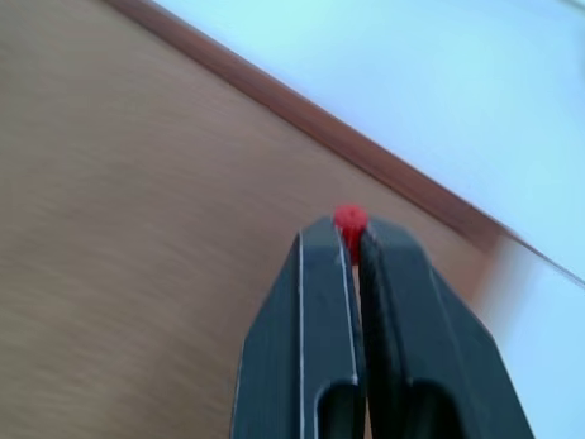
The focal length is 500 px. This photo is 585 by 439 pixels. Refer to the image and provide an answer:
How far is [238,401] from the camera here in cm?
5.9

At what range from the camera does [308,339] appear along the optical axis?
6.3cm

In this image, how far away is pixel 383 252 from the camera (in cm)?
7.6

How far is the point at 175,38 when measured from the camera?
0.273 metres

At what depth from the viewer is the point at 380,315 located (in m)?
0.067

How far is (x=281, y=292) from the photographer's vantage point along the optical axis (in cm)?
7.2

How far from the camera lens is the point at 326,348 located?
0.061 m

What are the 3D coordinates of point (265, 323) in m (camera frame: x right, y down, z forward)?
(-0.004, 0.014, 0.067)

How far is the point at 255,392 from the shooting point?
5.9 centimetres

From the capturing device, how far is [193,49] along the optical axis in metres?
0.270

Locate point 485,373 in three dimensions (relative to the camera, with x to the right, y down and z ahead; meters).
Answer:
(0.024, 0.019, 0.061)

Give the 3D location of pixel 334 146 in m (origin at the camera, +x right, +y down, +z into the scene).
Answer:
(0.021, -0.037, 0.249)
